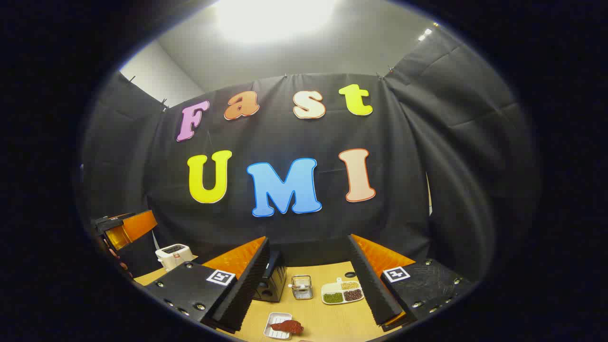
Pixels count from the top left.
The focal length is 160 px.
[request] How far does the camera sit from the point at x=254, y=90?
[reply] Depth: 80.1 cm.
[request] How far away does the oven seen at x=274, y=280 sit from the point where this was shot?
[reply] Close to 39.6 cm.
[request] Say the depth of the point at x=273, y=100.
[reply] 79.4 cm.
[request] how much deeper in the frame is the point at x=345, y=262 than the point at x=287, y=279
[reply] Looks like 9.1 cm.
[request] What's the 3D distance the point at x=287, y=279 to the oven seen at x=274, y=280?
[reply] Looks like 18.6 cm.
[request] What's the depth of the point at x=243, y=152 in this frame?
[reply] Its depth is about 74.4 cm.
